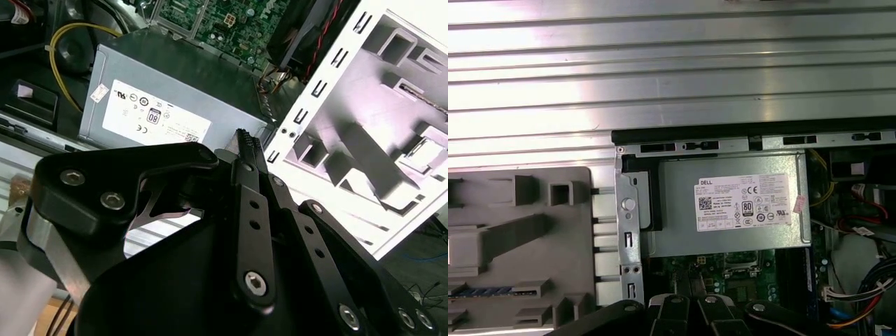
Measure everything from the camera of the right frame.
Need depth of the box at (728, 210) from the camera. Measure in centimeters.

22.3 cm

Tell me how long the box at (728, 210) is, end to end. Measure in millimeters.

109 mm

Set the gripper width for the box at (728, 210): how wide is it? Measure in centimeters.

7.8 cm

